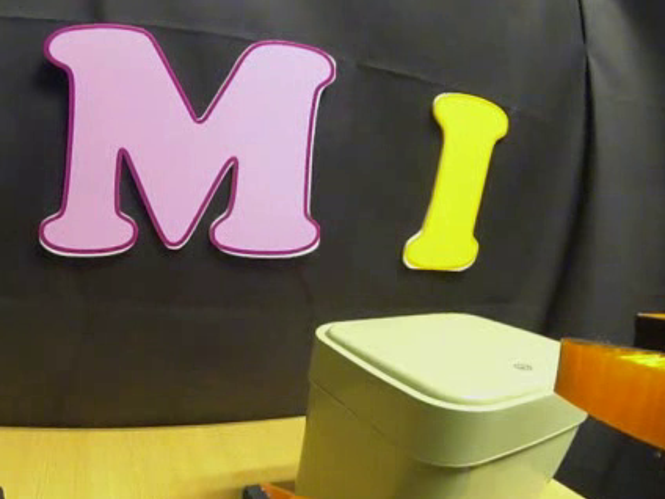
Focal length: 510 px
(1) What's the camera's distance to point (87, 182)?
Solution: approximately 51.7 cm
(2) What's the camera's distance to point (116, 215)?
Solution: approximately 54.2 cm
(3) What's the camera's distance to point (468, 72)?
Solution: approximately 77.4 cm
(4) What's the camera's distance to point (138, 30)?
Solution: approximately 51.5 cm
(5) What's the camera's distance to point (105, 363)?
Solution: approximately 59.1 cm
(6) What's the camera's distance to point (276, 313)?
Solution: approximately 68.2 cm
